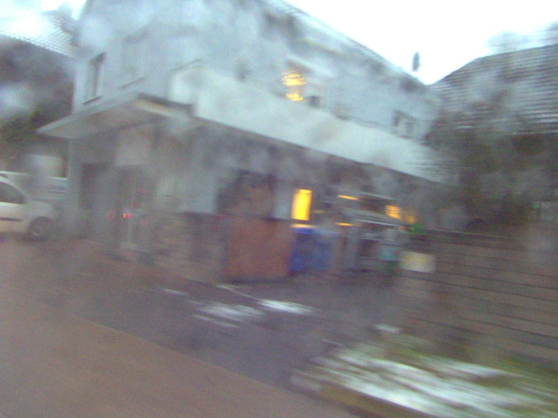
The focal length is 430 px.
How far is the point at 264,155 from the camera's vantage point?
11.9 m

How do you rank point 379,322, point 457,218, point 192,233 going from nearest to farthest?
point 457,218, point 379,322, point 192,233

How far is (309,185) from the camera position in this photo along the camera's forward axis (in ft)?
42.8

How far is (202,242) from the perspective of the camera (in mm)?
8893

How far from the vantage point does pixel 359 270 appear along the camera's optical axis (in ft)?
42.3

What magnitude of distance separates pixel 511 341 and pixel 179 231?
657cm

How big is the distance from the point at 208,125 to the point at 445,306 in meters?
6.12

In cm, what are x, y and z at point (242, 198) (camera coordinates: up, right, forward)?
(27, -98, 1165)

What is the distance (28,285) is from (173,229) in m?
3.21

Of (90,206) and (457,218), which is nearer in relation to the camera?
(457,218)

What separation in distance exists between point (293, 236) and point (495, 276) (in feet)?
18.6

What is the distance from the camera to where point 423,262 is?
234 inches

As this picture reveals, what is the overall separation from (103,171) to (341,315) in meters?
9.26

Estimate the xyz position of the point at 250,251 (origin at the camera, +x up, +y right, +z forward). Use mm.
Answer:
(-908, -619, 9498)

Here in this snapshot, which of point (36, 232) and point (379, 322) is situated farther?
point (36, 232)

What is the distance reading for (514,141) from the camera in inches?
189

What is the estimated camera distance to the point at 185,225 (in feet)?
30.2

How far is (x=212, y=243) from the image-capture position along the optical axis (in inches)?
343

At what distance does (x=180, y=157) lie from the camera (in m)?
10.3

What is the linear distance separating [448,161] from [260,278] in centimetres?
502

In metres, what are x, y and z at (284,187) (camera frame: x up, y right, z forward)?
(0.58, 0.16, 12.42)

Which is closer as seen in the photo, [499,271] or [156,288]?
[499,271]

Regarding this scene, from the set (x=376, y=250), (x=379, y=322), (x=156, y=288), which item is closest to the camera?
(x=379, y=322)
